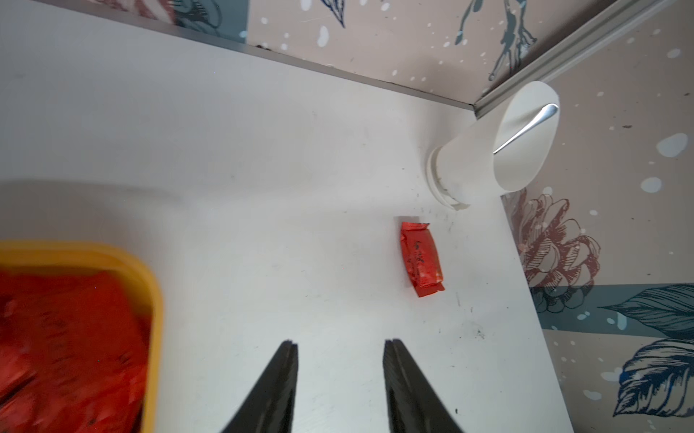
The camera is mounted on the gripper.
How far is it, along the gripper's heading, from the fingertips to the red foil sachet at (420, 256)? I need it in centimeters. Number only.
22.8

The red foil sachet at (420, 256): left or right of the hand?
right

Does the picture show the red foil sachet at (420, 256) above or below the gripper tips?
above

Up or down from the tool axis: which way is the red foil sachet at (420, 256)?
down

